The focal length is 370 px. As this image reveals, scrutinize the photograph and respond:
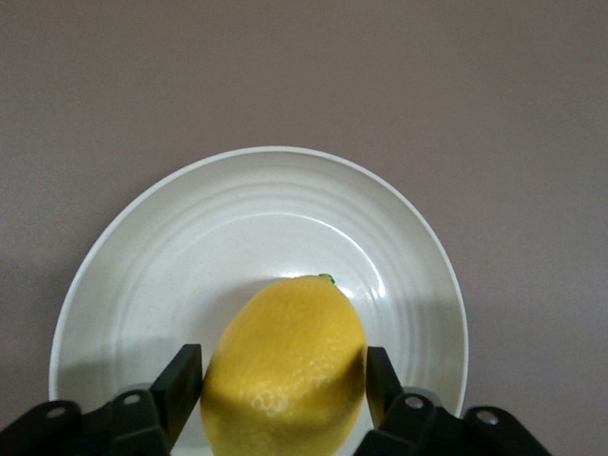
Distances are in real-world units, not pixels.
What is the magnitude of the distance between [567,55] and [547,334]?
226 millimetres

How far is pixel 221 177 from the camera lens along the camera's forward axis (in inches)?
6.95

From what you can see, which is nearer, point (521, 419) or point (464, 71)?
point (521, 419)

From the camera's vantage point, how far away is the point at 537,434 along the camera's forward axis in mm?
240

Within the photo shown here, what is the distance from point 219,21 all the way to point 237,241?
0.420 ft

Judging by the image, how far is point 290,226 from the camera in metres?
0.196

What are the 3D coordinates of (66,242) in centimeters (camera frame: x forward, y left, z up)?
(16.9, 11.1, -0.5)

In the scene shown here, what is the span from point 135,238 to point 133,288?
0.073 feet

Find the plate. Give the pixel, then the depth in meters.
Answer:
(257, 218), 0.190 meters

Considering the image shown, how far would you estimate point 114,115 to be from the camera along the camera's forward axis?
0.603 ft

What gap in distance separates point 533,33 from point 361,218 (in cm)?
22.9

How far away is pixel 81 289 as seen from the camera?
0.479 ft

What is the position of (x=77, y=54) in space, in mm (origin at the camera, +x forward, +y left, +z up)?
(183, 115, 89)

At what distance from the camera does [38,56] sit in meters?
0.177

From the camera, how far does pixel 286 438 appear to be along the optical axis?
12.4 cm

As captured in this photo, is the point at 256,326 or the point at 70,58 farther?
the point at 70,58

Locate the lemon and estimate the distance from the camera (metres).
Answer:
(286, 371), 0.130 metres

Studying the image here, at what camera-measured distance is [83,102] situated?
7.10 inches

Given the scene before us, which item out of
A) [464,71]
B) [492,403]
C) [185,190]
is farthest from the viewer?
[464,71]
